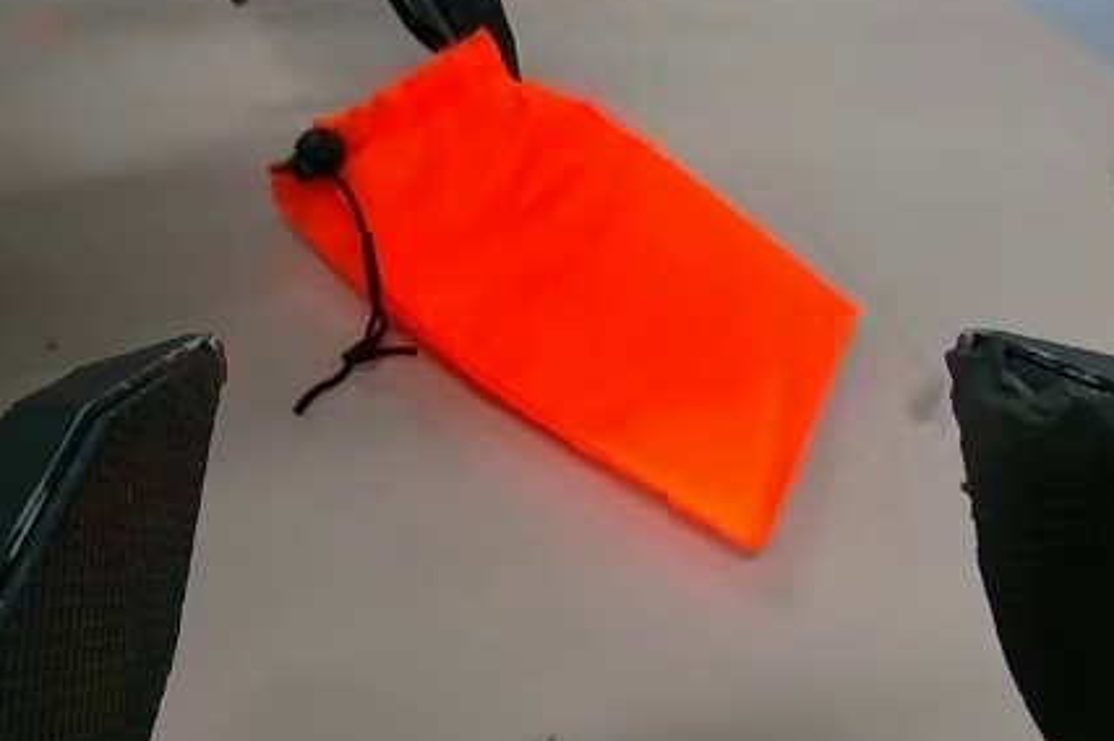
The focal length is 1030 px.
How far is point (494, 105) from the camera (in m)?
0.368
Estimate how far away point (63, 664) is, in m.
0.066
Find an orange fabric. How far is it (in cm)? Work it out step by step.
Position in the image: (562, 262)
Opposite edges: (343, 115), (807, 431)
Apparent size = √((807 − 343)² + (431 − 115)²) = 561 px
True size ≈ 18.7 cm
Distance = focal length × true size / apparent size = 1030 × 18.7 / 561 = 34.3 cm
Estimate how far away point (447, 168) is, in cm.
36.1
